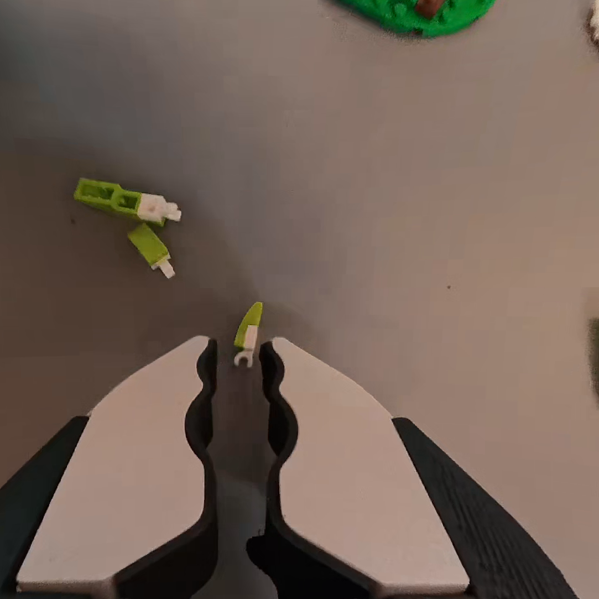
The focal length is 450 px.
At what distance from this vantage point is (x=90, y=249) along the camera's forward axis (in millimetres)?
156

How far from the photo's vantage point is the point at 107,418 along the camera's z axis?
0.285ft

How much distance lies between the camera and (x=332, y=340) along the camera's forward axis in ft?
0.51

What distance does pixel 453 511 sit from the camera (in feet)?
0.24

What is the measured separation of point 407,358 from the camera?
0.513ft

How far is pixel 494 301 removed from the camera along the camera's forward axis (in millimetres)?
167

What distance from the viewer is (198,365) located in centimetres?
10.9

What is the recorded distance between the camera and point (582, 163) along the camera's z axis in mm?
187
